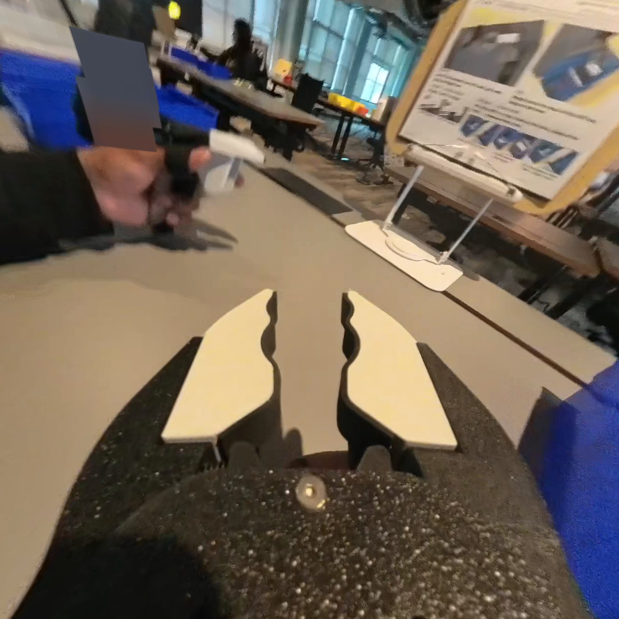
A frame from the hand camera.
1. Give the depth of point (59, 305) relative to the camera.
A) 23.1 cm B) 8.6 cm C) 5.3 cm D) 14.1 cm
A
2. What is the distance between the camera and point (108, 377)?
A) 41.9 cm B) 19.9 cm C) 88.5 cm D) 186.6 cm
B
3. Report the depth value at point (281, 262).
A) 157.5 cm B) 38.1 cm C) 77.4 cm
B
4. Determine the distance from point (436, 104) to point (520, 13).
A) 13.9 cm B) 29.0 cm
A
